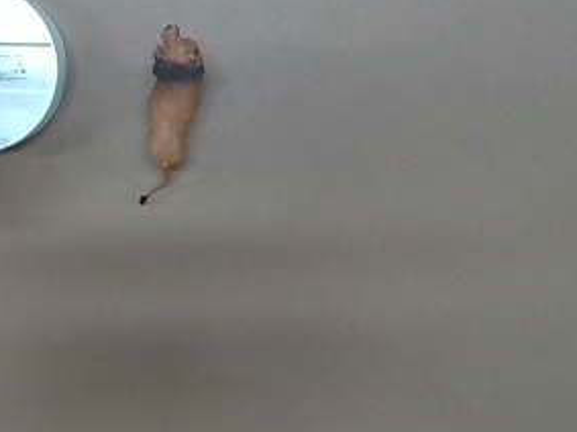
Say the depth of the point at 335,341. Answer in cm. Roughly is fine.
61cm.
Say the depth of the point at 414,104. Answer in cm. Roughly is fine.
58cm.
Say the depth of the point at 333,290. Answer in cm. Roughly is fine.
60cm.
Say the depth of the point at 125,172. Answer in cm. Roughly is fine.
57cm.
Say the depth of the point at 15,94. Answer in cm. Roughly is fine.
52cm.
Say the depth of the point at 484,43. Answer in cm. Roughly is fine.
57cm.
